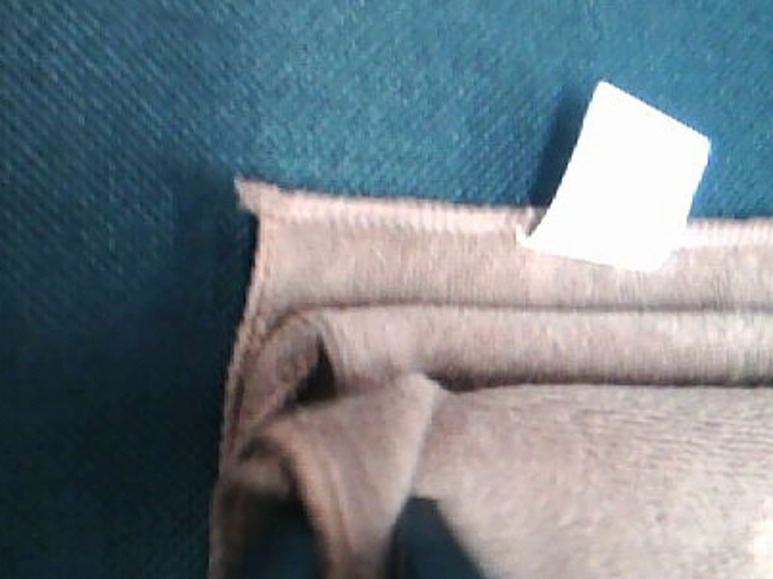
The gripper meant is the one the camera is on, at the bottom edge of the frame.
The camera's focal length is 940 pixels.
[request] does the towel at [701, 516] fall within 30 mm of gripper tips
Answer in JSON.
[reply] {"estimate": false}
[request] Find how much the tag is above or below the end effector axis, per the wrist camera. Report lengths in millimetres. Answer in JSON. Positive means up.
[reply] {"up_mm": 34}
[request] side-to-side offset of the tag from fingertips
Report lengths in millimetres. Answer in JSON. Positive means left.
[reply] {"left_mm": -52}
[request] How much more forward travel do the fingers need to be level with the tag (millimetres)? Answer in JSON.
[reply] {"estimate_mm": 77}
